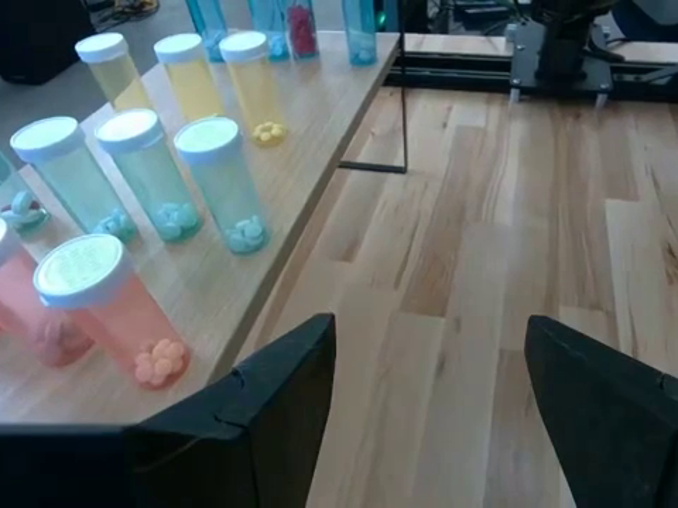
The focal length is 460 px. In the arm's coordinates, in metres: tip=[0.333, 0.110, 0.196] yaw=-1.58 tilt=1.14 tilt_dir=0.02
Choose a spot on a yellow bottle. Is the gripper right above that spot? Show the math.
Yellow bottle: pixel (180, 48)
Going straight down, the gripper lands: below the picture
Gap right in the picture ≈ -0.132 m
Gap up in the picture ≈ 0.198 m
Picture right, in the arm's axes = (cos(yaw), sin(yaw)) = (cos(-1.58), sin(-1.58)) = (-0.009, -1.000)
Picture up, in the arm's axes = (-sin(yaw), cos(yaw)) = (1.000, -0.009)
Move = gap right * picture right + gap up * picture up = -0.132 * (-0.009, -1.000) + 0.198 * (1.000, -0.009) = (0.199, 0.130) m
Target = tip + move = (0.333, 0.110) + (0.199, 0.130) = (0.532, 0.240) m
Length of the move = sqrt(0.199^2 + 0.130^2) = 0.238 m
Lined up (within 0.02 m)? 0.238 >= 0.02, so no
